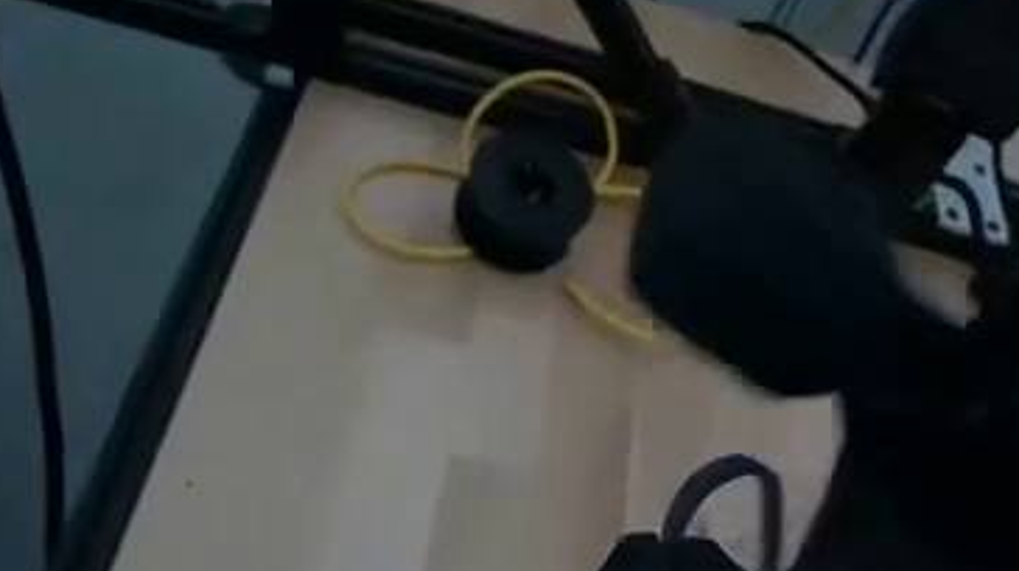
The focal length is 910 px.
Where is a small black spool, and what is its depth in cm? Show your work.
Pixel: (522, 208)
Edges: (494, 267), (550, 142)
Size in the image = √((550 − 494)² + (267 − 142)²) = 137 px
True size ≈ 7.3 cm
Distance = focal length × true size ÷ size in the image = 910 × 7.3 ÷ 137 = 48.5 cm
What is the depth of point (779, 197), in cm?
14.0
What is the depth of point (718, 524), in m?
0.433
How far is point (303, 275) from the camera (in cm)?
44.6
